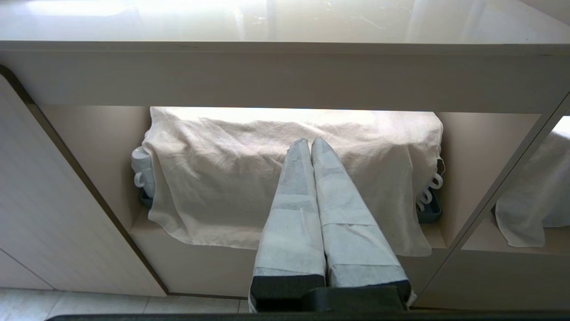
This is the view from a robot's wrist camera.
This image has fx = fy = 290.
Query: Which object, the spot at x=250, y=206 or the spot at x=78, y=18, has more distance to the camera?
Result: spot at x=250, y=206
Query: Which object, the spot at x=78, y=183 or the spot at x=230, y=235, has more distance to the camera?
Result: spot at x=230, y=235
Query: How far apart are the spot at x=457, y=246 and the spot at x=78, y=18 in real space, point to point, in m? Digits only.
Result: 0.885
